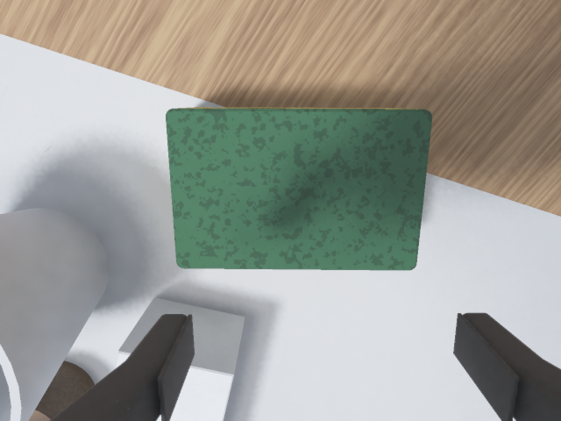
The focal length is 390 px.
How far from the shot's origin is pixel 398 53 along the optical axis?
172mm

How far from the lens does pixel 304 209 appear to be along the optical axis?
5.97 inches

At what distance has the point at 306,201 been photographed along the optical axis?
0.151m

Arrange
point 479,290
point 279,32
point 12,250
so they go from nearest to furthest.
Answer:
1. point 12,250
2. point 279,32
3. point 479,290

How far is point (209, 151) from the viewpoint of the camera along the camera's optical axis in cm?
14.6

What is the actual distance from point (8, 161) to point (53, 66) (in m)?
0.052

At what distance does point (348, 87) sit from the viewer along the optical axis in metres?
0.176

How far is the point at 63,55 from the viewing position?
0.571 ft

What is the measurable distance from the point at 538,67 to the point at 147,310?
0.216 meters

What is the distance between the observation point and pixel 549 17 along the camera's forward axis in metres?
0.167

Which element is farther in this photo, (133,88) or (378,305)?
(378,305)

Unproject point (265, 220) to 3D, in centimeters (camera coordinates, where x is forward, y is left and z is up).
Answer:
(15.3, 0.6, -0.4)

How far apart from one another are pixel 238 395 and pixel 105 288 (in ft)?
0.315

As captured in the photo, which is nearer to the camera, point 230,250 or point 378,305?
point 230,250

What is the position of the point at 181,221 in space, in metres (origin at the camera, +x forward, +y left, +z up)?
(0.154, 0.040, -0.004)

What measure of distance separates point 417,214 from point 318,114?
0.055 m

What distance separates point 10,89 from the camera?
0.584 feet
